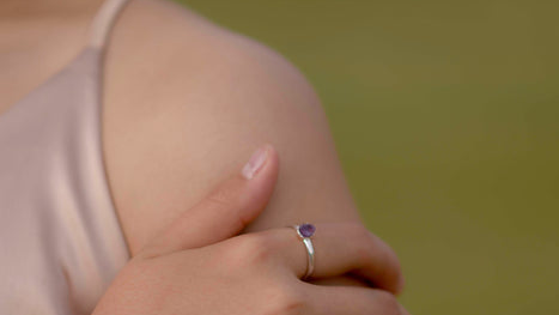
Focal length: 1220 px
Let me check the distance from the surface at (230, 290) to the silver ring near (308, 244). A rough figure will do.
3 cm

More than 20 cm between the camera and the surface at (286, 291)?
yes

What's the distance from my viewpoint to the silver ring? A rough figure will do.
43 cm

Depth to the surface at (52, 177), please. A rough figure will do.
47 cm

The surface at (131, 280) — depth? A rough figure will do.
42 cm

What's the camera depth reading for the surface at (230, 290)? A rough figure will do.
42 cm

